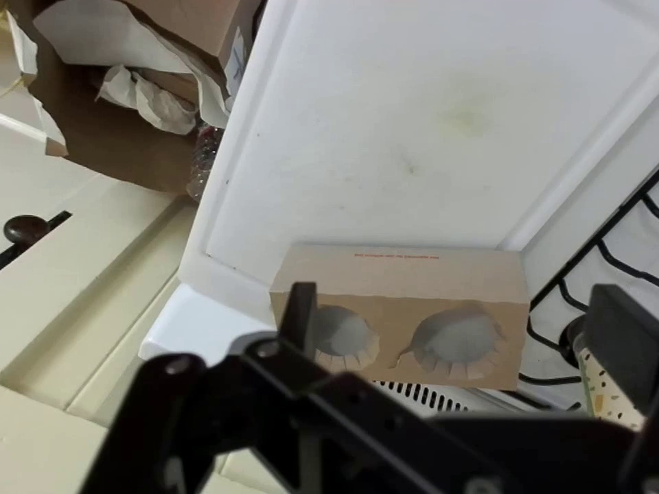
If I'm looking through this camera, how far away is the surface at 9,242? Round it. 79 cm
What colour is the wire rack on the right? The wire rack is black.
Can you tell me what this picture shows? A brown carton with printed pictures on its side sits against a white panel, with black gripper parts in the foreground, a black wire rack to the right and an open cardboard box at the upper left.
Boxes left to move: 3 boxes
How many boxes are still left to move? There are 3 boxes left to move.
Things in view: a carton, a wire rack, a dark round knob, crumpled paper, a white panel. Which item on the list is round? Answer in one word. Knob
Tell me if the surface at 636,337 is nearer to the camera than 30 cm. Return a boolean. true
